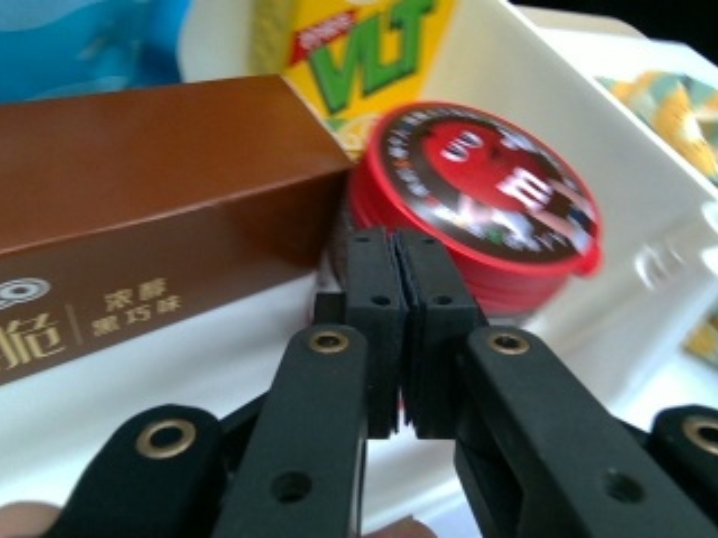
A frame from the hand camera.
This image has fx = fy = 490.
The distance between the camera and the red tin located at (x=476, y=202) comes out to 11.0 centimeters.
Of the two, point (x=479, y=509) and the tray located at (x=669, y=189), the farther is the tray located at (x=669, y=189).
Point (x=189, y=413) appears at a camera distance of 6.3 centimeters.
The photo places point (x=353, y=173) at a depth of 12.9 centimeters.
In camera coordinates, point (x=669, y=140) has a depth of 21.0 centimeters.
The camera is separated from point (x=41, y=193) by 11.0 centimeters.
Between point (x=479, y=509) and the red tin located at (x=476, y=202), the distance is 6.4 centimeters.
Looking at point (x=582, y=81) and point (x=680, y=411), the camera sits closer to point (x=680, y=411).
